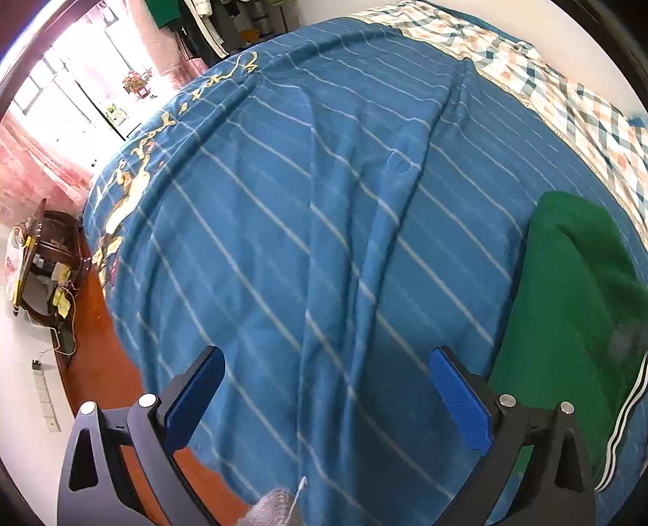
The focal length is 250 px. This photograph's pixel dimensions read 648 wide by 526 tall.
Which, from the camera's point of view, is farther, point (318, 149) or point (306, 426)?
point (318, 149)

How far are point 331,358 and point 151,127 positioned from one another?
0.579m

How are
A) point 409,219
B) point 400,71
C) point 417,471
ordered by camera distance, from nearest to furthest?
point 417,471 → point 409,219 → point 400,71

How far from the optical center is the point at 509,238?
0.750 ft

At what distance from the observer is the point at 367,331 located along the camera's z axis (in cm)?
22.0

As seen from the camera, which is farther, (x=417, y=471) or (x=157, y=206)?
(x=157, y=206)

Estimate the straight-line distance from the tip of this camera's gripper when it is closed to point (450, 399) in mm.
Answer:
72

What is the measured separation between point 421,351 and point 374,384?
0.053 metres

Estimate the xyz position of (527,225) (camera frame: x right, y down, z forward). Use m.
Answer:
(0.249, -0.058, 0.230)

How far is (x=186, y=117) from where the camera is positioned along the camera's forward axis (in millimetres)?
368

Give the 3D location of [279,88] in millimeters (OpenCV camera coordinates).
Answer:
(-85, -342, 364)

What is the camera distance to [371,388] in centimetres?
20.4

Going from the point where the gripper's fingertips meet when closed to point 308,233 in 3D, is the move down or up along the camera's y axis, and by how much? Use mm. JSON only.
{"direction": "up", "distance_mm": 75}

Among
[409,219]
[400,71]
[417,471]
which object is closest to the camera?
[417,471]

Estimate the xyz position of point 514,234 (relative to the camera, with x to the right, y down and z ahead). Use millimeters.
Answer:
(222, -45, 229)

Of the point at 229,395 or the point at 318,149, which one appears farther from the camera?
the point at 318,149

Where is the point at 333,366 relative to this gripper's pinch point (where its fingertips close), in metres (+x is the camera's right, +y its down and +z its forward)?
(0.008, 0.050, 0.082)

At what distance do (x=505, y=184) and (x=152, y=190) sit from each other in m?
0.508

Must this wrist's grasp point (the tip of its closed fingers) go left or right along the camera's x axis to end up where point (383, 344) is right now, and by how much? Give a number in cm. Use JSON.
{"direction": "right", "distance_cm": 5.3}

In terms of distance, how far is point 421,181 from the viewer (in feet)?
0.861

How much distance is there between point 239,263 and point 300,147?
0.172m

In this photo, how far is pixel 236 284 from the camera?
0.249 metres

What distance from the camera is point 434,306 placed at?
0.221m

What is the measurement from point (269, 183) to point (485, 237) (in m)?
0.260

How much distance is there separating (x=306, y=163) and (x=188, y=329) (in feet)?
0.788

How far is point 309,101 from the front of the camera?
1.103 ft

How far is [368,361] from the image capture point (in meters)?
0.213
